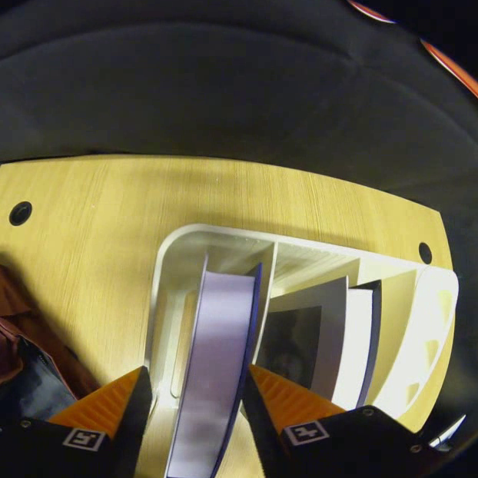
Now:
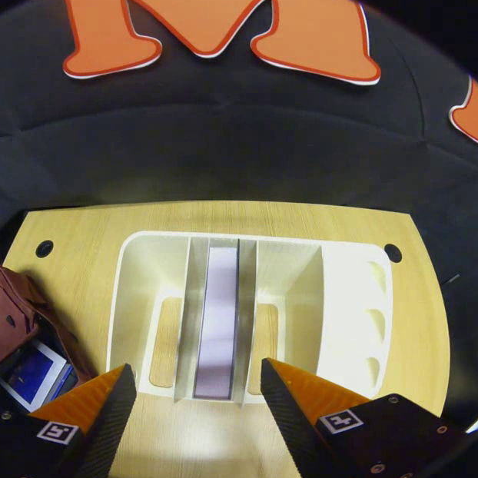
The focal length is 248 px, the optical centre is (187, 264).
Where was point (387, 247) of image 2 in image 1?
[421, 246]
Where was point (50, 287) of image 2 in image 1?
[30, 273]
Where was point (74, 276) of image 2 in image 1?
[62, 253]
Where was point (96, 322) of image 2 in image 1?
[95, 321]
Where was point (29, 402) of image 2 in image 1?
hidden
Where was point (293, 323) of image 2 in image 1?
hidden
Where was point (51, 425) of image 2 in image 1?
on the gripper
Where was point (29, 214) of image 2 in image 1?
[1, 168]
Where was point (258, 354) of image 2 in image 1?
hidden
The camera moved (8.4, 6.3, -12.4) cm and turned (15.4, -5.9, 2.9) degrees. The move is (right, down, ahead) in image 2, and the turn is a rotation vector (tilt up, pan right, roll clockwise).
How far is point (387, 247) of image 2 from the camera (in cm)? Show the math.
Same point in image 1: (421, 246)
Lens distortion: too large to triangulate
Estimated depth ≈ 43.6 cm
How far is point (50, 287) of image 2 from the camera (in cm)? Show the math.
Same point in image 1: (30, 273)
Lens distortion: too large to triangulate
Estimated depth ≈ 48.5 cm
